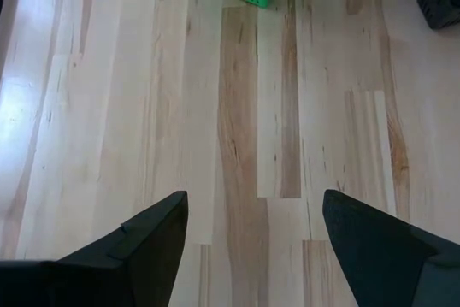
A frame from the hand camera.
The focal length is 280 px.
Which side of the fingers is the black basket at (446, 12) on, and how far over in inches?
Best guess: 7.6 inches right.
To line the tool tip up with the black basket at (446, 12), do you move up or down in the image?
In the picture, up.
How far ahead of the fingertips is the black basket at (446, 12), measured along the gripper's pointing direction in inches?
Around 7.9 inches to go.
